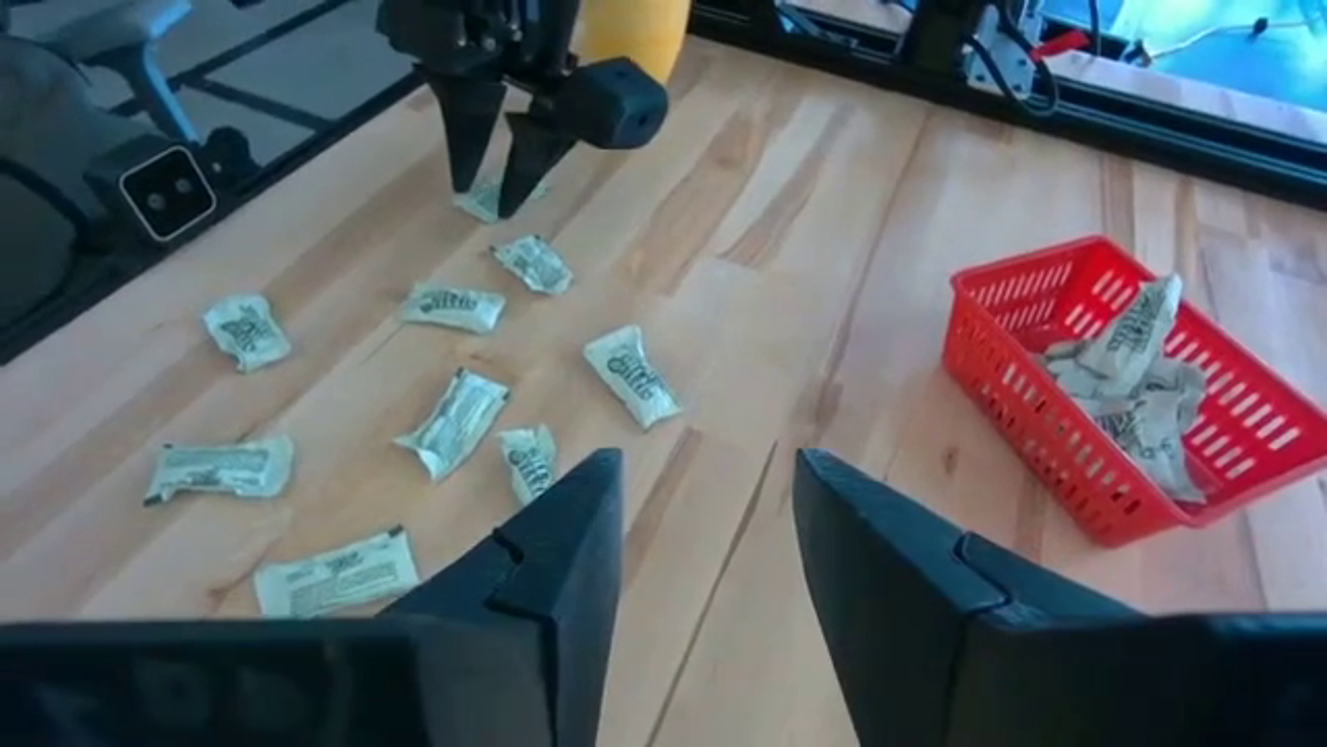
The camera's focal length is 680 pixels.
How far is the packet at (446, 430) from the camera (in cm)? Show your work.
True size ≈ 5.1 cm
Endpoints: (421, 459), (491, 382)
Size in the image = √((491 - 421)² + (459 - 382)²) = 104 px
Depth = focal length × true size / size in the image = 680 × 5.1 / 104 = 33.3 cm
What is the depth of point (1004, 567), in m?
0.066
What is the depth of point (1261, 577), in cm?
30.7
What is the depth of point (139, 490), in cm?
29.4
